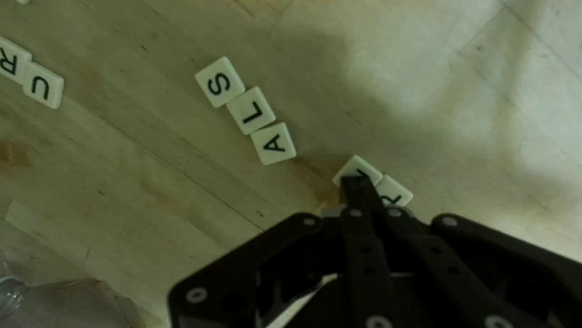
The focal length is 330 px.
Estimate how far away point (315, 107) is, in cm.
16.2
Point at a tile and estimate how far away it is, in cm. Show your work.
Position in the image: (219, 80)
Edge pixels: (209, 65), (231, 99)
Size in the image = sqrt((231 - 209)**2 + (99 - 65)**2) = 40 px
Real size ~ 1.9 cm
Distance = focal length * real size / size in the image = 330 * 1.9 / 40 = 15.7 cm
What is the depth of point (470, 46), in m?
0.14
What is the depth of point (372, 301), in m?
0.07
